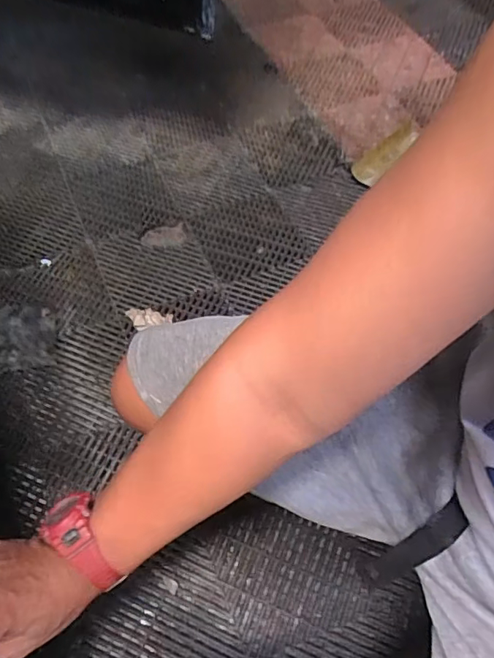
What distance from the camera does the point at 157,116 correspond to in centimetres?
126.6

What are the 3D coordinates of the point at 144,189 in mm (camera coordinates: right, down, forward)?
(-229, -302, 1130)

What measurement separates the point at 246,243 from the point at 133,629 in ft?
2.411

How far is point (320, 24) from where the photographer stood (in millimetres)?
1558

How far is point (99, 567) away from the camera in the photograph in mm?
386

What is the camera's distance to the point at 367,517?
18.92 inches

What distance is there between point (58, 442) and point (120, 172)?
25.51 inches

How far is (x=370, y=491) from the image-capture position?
1.471ft

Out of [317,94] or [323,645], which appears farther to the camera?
[317,94]

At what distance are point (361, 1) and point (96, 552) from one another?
1.657 meters

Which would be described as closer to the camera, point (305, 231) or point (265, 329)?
point (265, 329)

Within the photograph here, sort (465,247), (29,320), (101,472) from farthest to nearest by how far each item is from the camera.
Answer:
(29,320) → (101,472) → (465,247)

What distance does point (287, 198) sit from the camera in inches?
45.02

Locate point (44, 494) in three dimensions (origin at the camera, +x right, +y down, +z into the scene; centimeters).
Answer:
(-32.1, 26.2, 74.9)

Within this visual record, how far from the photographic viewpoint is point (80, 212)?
3.539 ft

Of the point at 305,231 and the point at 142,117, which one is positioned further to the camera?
the point at 142,117

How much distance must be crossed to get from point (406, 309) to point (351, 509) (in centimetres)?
29.5

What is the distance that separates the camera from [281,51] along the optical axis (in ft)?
4.717

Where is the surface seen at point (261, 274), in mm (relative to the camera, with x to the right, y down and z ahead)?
(26, -105, 1032)

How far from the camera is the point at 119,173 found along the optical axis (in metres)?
1.158

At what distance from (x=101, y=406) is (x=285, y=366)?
2.004ft

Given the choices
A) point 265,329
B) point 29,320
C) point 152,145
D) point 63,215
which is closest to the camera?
point 265,329

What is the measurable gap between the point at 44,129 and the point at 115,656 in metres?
1.141
